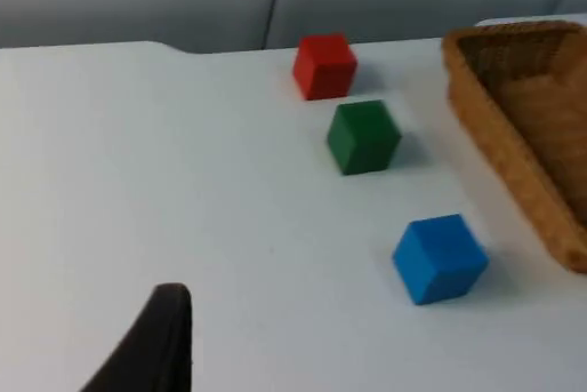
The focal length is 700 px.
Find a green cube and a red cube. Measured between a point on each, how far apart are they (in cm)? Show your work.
Green cube: pixel (364, 135), depth ≈ 65.7 cm
Red cube: pixel (324, 69), depth ≈ 73.3 cm
Gap across the image ≈ 7.4 cm
Depth gap = 73.3 − 65.7 = 7.6 cm
Total distance = √(gap across the image² + depth gap²) = √(7.4² + 7.6²) = 10.6 cm
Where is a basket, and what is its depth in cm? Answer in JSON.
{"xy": [516, 92], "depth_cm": 80.0}
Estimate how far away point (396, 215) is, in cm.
65.9
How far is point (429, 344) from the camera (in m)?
0.567
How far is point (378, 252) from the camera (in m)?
0.626
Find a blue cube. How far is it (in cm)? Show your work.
Location: (441, 260)
Edges: (422, 221), (458, 296)
Size in the image = √((458 − 422)² + (296 − 221)²) = 83 px
Physical size ≈ 7.0 cm
Distance from the camera = focal length × physical size / size in the image = 700 × 7.0 / 83 = 59.0 cm
